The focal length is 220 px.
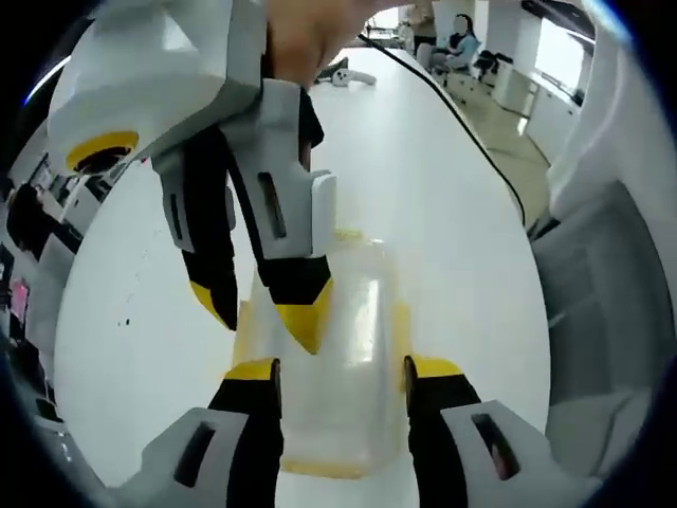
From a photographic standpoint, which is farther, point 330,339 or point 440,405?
point 330,339

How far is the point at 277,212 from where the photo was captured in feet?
0.268

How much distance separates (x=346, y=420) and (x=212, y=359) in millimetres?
155

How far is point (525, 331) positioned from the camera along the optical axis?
7.15 inches

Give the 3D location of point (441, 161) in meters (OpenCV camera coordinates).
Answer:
(0.162, -0.157, 0.326)

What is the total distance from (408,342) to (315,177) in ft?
0.579

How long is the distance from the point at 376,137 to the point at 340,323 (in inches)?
13.00

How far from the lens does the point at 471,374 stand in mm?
172

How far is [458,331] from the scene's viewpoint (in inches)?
7.71

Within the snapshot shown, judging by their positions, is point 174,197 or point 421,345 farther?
point 421,345

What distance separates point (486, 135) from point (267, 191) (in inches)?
105.28

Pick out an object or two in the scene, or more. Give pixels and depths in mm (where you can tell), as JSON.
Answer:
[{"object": "clear plastic food container", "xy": [344, 360]}, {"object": "yellow latch", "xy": [400, 324], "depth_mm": 204}, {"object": "black cable", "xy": [465, 127]}, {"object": "white bench", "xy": [444, 213], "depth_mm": 270}]

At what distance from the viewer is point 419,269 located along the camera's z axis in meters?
0.234

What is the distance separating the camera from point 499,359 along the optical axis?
0.173 meters

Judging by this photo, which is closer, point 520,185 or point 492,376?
point 492,376

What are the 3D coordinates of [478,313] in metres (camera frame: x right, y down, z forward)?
(0.142, 0.061, 0.202)

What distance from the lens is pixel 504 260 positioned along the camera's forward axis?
0.228m

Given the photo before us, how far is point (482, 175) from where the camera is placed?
307mm
